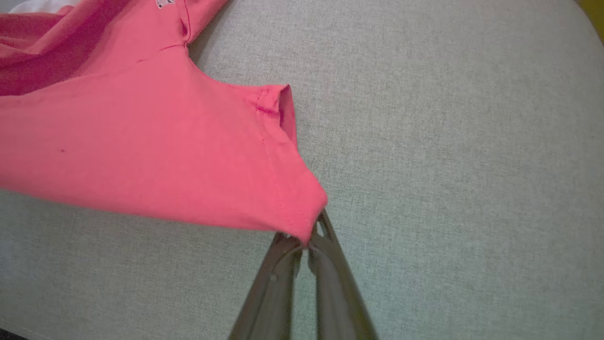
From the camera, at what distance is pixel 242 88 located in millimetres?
195

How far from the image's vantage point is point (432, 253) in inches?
6.78

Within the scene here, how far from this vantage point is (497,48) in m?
0.239

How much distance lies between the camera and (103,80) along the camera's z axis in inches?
7.26

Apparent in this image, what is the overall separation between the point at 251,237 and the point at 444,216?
151 millimetres

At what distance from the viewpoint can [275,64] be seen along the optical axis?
0.224 m

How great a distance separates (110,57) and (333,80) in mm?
204

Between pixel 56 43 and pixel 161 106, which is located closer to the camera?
pixel 161 106

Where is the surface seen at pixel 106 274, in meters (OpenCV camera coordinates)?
(-0.159, 0.069, 0.183)

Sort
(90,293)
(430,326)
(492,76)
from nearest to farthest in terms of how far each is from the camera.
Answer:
(430,326) < (90,293) < (492,76)

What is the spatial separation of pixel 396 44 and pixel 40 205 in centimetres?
36.9

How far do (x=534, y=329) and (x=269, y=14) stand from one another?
36.2 cm

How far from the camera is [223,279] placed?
0.574 feet

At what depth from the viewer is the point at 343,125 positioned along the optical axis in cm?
20.4

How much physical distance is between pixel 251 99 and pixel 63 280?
0.716ft

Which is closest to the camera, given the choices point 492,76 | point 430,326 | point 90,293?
point 430,326

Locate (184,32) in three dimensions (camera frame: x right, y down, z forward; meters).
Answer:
(-0.108, -0.144, 0.209)

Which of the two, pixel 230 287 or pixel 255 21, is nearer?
pixel 230 287

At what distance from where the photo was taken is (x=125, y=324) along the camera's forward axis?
0.578 ft

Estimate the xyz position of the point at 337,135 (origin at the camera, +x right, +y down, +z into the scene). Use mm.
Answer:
(30, -46, 201)

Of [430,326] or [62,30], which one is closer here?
[430,326]

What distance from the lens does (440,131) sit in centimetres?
20.2

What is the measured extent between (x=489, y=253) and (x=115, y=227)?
29.6 centimetres
